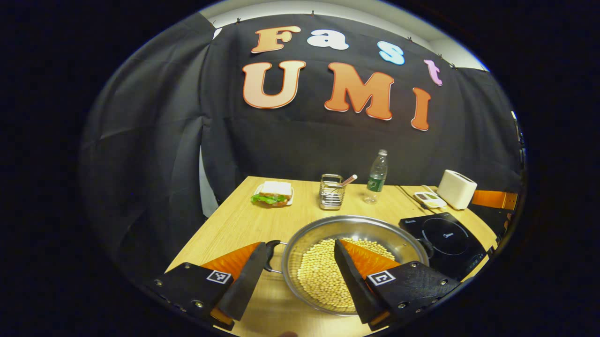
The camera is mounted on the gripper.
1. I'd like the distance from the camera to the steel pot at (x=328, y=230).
11.9 inches
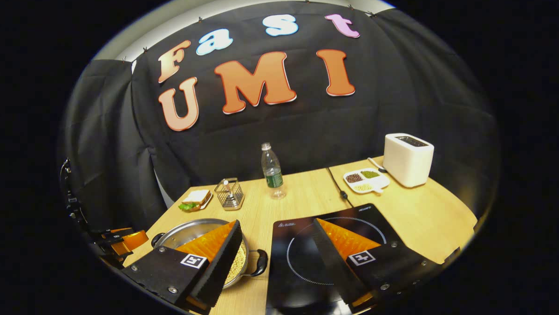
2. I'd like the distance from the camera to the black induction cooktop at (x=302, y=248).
11.3 inches
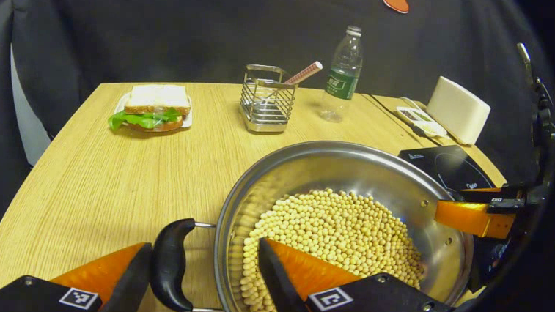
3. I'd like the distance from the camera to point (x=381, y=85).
32.8 inches
